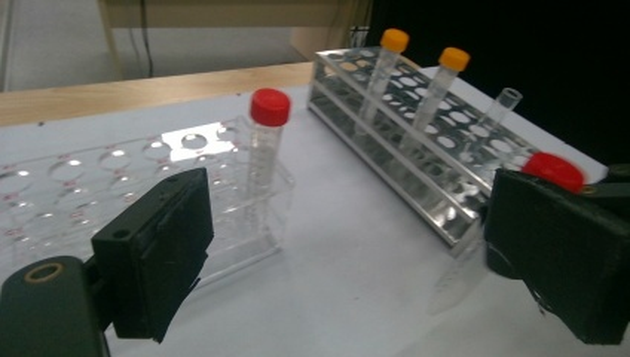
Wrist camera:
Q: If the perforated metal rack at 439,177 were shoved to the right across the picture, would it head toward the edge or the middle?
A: the edge
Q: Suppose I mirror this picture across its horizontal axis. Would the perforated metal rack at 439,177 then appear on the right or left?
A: right
